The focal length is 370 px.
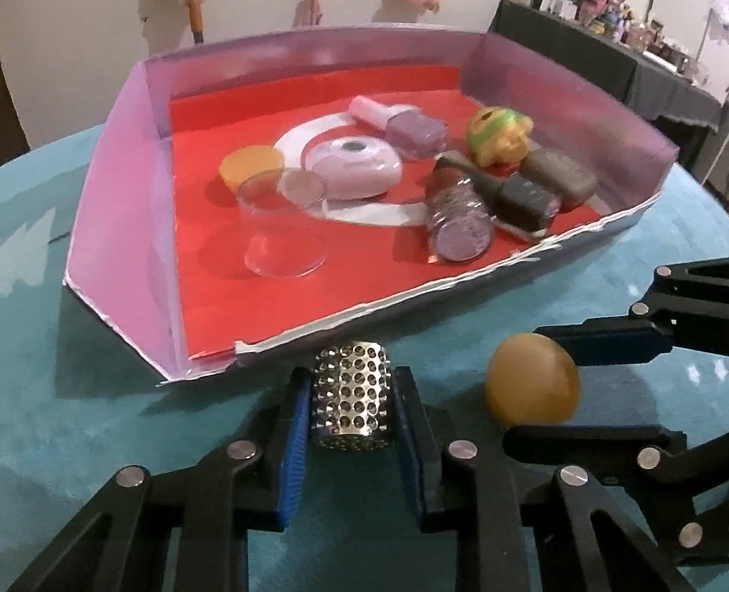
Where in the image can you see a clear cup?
[281, 223]

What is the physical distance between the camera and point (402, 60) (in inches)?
10.79

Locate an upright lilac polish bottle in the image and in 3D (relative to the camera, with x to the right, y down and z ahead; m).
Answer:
(413,130), at (0.033, -0.107, 0.223)

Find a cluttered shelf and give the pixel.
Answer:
[623,23]

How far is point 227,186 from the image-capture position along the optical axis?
0.657 ft

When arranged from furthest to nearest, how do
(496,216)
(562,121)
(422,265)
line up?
(562,121) → (496,216) → (422,265)

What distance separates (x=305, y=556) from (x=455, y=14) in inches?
62.00

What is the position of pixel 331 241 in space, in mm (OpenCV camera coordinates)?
(-16, -27, 178)

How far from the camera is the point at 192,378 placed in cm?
10.3

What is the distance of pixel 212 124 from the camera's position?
24.0 centimetres

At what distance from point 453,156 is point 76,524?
10.52 inches

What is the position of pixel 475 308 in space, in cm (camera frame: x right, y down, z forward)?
(5.0, 0.6, 16.1)

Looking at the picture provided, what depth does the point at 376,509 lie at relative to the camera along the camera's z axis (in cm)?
10.8

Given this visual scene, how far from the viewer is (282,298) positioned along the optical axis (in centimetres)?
15.2

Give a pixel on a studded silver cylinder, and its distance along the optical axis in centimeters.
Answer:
(351, 395), 10.4 centimeters

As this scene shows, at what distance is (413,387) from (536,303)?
9.3 cm

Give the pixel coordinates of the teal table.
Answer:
(23, 430)

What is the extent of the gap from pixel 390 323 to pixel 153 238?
120 mm

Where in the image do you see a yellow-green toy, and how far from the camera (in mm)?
(500, 133), 206 mm

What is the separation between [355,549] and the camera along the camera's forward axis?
0.325 ft

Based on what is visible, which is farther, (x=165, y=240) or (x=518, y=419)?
(x=165, y=240)

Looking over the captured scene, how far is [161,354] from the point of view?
0.117m

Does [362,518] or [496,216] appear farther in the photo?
[496,216]
